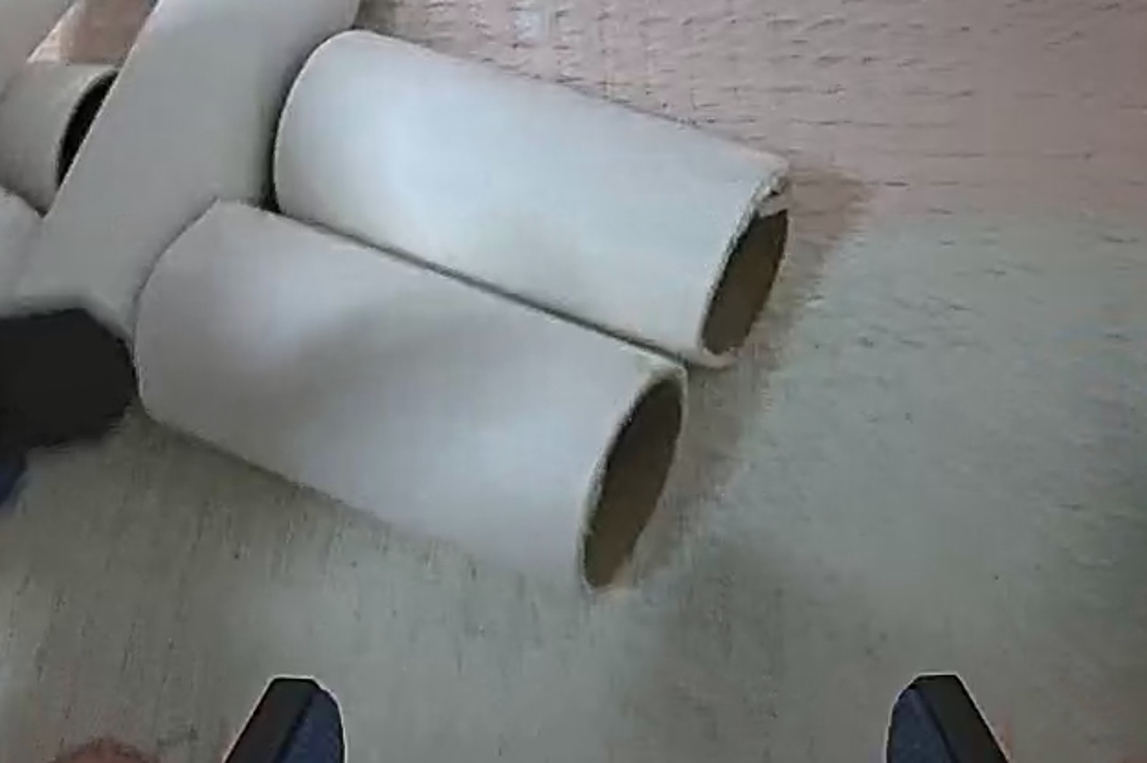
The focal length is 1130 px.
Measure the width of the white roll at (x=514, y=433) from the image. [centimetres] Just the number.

4

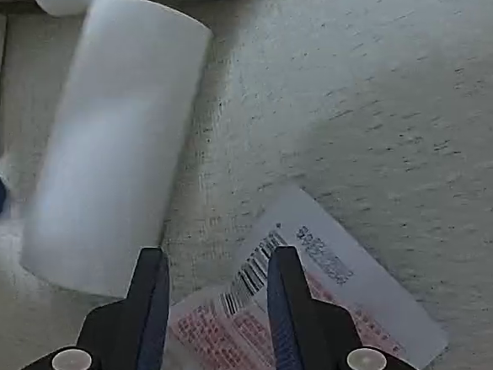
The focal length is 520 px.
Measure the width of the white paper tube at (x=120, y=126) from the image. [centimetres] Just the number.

5

